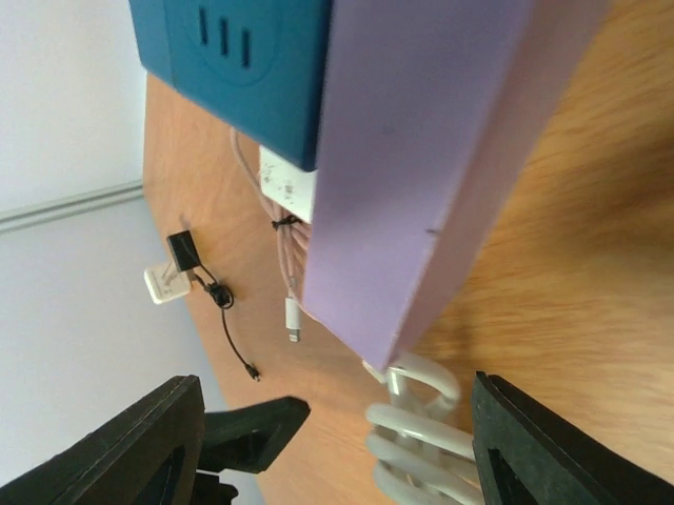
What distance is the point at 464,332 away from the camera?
0.490 ft

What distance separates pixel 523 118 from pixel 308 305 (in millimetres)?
76

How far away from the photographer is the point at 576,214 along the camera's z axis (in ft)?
0.330

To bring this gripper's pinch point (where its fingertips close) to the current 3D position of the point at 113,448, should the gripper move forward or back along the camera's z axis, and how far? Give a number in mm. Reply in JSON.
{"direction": "back", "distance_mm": 35}

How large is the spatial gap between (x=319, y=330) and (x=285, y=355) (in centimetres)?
9.5

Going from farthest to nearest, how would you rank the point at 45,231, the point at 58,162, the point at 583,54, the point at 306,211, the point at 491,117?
the point at 45,231 > the point at 58,162 > the point at 306,211 > the point at 583,54 > the point at 491,117

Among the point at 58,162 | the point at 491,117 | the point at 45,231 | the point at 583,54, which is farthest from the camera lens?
the point at 45,231

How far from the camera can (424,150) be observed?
7.2 centimetres

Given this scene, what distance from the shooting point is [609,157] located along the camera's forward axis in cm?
9.0

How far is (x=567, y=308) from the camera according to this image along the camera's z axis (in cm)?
11.1

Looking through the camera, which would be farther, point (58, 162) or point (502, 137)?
point (58, 162)

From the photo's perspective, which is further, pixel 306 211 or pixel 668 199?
pixel 306 211

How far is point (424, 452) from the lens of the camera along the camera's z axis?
147 millimetres

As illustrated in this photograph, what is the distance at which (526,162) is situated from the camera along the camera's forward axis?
10.7cm

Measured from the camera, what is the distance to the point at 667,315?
9.1 cm

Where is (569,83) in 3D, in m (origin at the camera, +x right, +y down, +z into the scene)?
(0.053, -0.037, 0.092)

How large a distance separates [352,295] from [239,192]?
0.726 ft

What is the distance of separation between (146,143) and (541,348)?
58.8cm

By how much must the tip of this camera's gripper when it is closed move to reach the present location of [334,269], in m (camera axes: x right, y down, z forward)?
(-0.001, -0.029, 0.011)

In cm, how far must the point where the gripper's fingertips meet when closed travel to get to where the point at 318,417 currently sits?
25.2

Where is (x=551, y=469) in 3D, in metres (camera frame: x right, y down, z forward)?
(0.032, 0.032, 0.060)

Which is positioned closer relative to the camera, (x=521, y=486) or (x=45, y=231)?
(x=521, y=486)

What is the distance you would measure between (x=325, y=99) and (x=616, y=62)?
60mm

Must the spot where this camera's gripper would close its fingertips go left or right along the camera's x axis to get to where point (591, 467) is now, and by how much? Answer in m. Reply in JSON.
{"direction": "right", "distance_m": 0.034}

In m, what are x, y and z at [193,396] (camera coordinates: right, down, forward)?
(-0.030, 0.031, 0.088)

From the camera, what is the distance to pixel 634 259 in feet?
0.304

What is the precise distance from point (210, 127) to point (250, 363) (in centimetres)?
27.5
